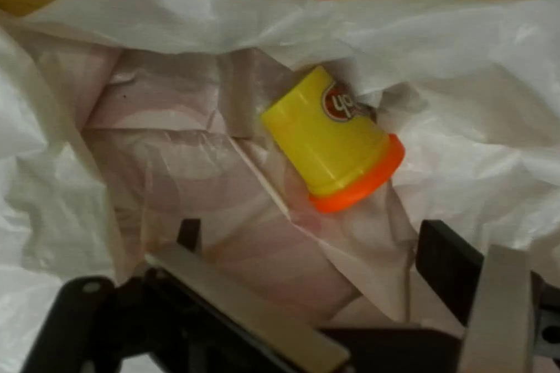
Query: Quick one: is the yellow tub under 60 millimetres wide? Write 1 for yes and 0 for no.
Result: 1
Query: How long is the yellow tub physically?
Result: 57 millimetres
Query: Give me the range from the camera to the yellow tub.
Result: 178 millimetres
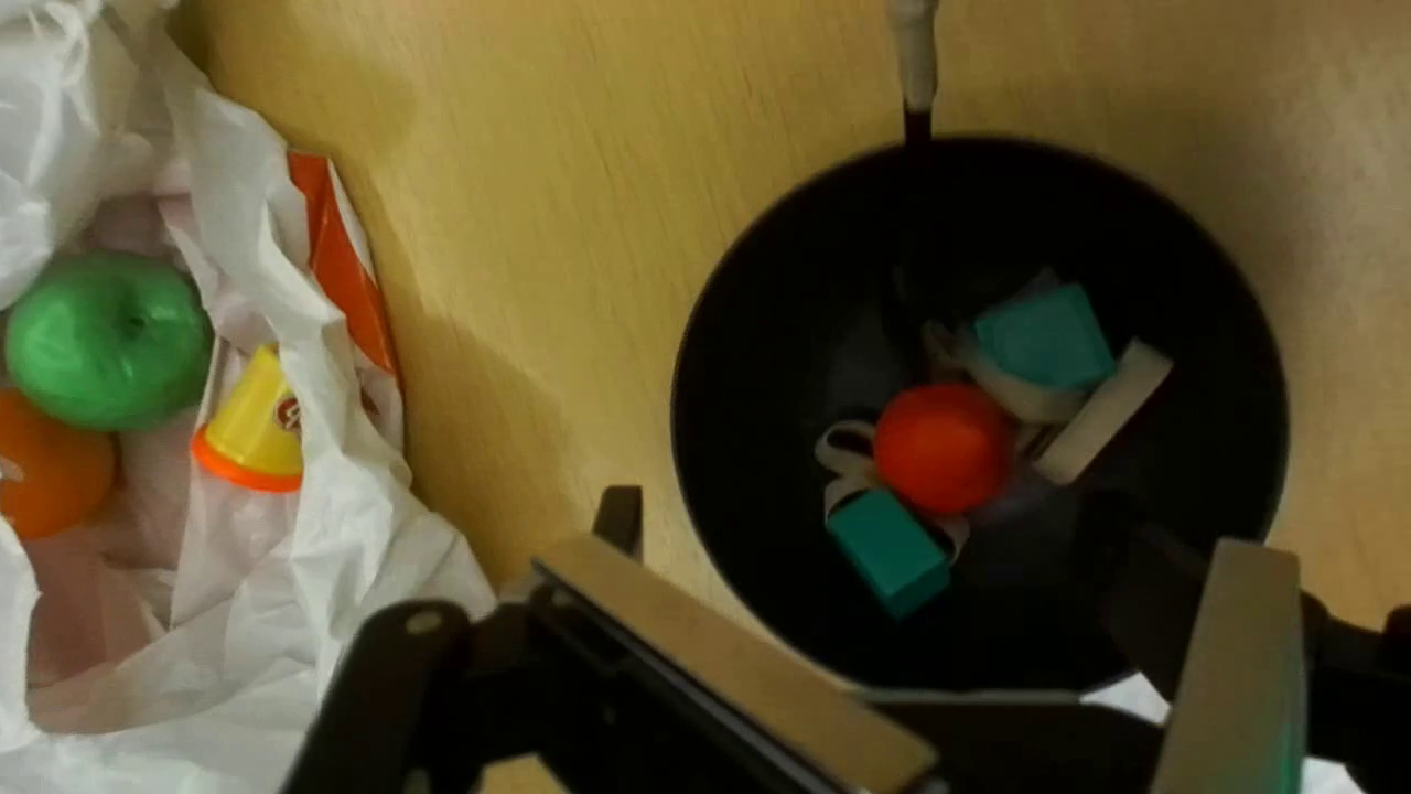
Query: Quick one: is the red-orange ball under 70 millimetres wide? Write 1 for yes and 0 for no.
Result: 1
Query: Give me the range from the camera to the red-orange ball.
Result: 268 millimetres
